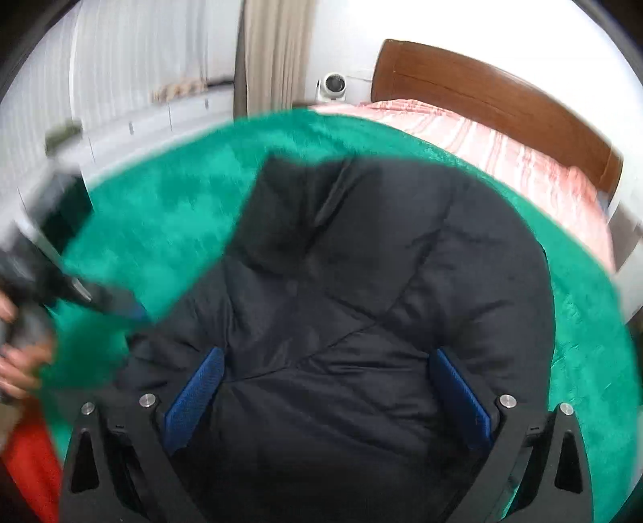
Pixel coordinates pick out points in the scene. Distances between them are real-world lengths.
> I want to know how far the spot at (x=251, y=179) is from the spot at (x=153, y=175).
Around 0.255 m.
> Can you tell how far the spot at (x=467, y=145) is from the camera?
Around 0.886 m.
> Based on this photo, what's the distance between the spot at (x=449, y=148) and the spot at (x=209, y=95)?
Around 1.726 m.
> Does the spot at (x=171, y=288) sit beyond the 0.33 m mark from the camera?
No.
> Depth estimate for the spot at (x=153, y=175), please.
Around 0.424 m.
